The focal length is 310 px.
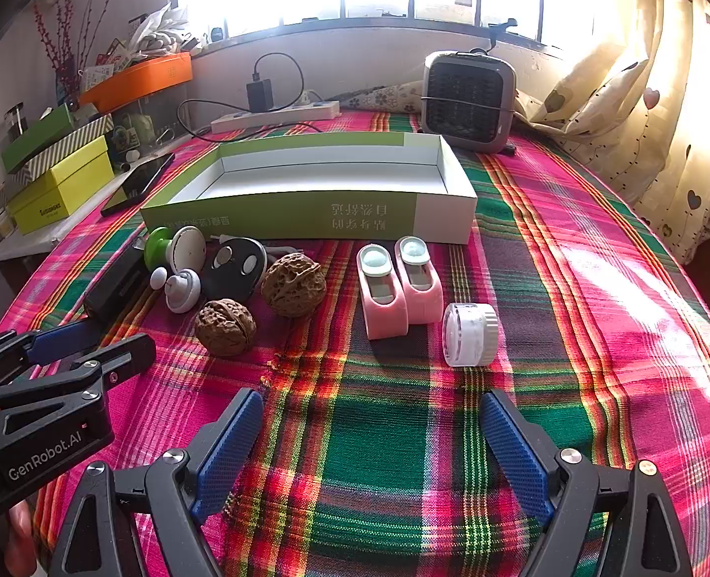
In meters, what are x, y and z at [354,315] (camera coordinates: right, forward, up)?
(0.000, 0.151, -0.013)

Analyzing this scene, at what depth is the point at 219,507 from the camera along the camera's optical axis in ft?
0.201

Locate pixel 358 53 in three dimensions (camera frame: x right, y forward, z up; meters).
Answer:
(0.002, 0.502, 0.493)

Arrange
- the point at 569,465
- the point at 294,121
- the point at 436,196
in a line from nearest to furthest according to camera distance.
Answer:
the point at 569,465
the point at 436,196
the point at 294,121

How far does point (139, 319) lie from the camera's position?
0.155 meters

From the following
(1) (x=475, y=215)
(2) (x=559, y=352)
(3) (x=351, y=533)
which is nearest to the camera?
(3) (x=351, y=533)

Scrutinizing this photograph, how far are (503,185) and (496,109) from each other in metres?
0.112

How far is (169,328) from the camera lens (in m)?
0.150

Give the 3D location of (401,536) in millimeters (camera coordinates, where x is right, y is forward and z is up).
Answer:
(15, 75, -81)

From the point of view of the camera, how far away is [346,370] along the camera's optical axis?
124 mm

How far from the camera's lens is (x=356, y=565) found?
68 mm

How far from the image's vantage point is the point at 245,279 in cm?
15.1

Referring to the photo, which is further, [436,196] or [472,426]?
[436,196]

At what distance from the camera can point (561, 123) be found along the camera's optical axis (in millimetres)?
425

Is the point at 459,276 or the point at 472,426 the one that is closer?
the point at 472,426

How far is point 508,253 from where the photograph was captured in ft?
0.612

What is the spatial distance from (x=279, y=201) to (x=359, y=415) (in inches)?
5.24

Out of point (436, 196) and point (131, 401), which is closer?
point (131, 401)

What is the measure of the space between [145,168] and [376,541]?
52.2 cm

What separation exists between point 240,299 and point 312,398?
64 millimetres

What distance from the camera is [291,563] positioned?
0.069 m

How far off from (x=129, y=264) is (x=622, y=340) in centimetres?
31.5

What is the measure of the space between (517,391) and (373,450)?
0.067m
